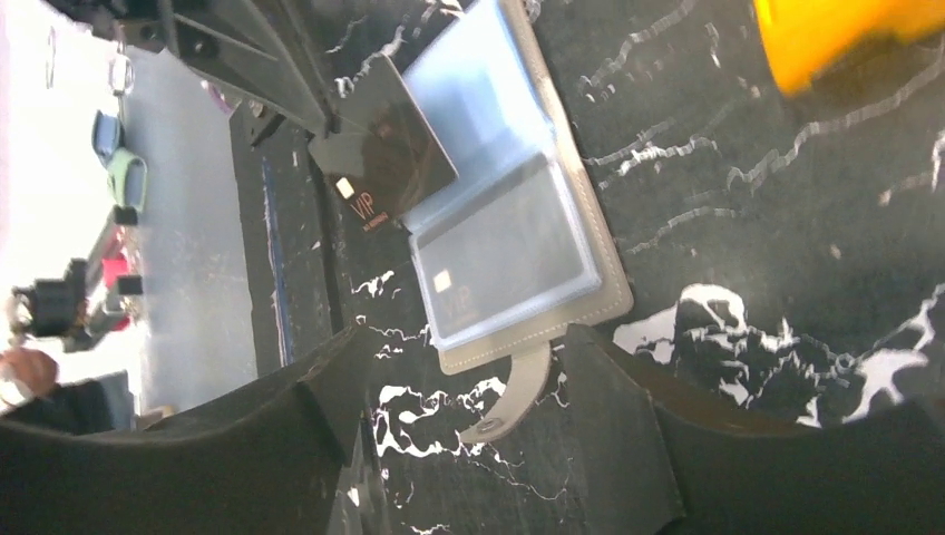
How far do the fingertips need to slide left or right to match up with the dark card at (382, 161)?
Left by 3.6 cm
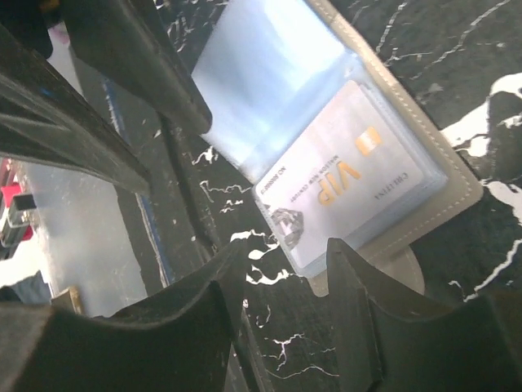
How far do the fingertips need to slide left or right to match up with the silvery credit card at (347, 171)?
Right by 2.8 cm
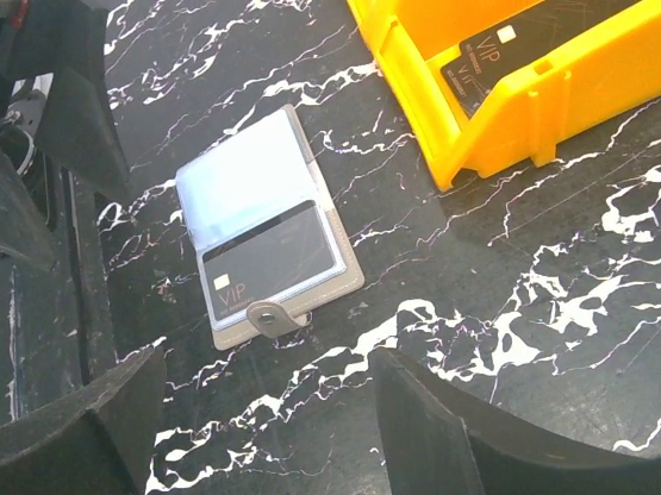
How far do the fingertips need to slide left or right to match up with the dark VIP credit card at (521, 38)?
Right by 15.3 cm
